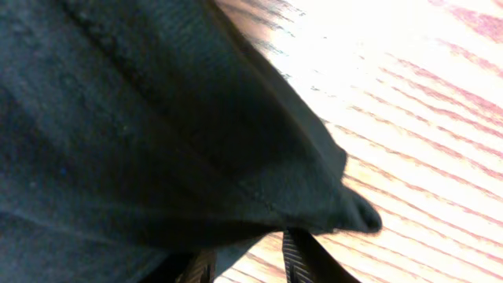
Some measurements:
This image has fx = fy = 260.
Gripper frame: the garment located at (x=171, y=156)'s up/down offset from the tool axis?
Up by 0.028 m.
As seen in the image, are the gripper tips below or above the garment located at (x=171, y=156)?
Below.
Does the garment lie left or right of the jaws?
Left.
